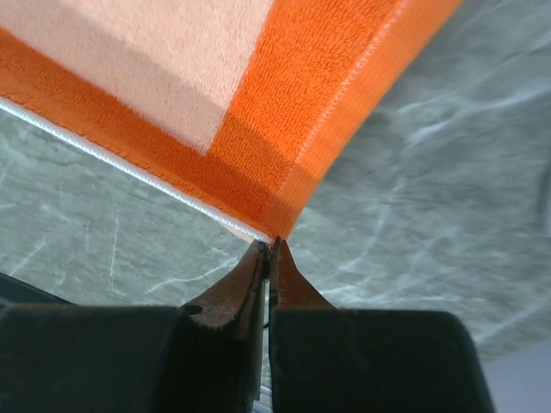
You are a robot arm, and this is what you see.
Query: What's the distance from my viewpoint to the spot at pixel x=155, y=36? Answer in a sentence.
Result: The spot at pixel x=155, y=36 appears at a camera distance of 159 mm.
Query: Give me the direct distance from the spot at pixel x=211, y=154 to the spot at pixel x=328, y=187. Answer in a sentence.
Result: The actual distance between the spot at pixel x=211, y=154 and the spot at pixel x=328, y=187 is close to 69 mm.
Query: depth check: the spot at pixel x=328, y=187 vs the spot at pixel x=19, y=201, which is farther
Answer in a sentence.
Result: Measured from the camera, the farther of the spot at pixel x=328, y=187 and the spot at pixel x=19, y=201 is the spot at pixel x=19, y=201.
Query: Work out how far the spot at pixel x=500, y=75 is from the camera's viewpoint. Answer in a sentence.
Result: In this image, the depth of the spot at pixel x=500, y=75 is roughly 146 mm.
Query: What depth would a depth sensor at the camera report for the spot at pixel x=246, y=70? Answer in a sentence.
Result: The spot at pixel x=246, y=70 has a depth from the camera of 161 mm.
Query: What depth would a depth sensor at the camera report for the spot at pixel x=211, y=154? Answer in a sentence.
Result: The scene depth at the spot at pixel x=211, y=154 is 183 mm.
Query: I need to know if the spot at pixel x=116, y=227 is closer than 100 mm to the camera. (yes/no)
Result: No.
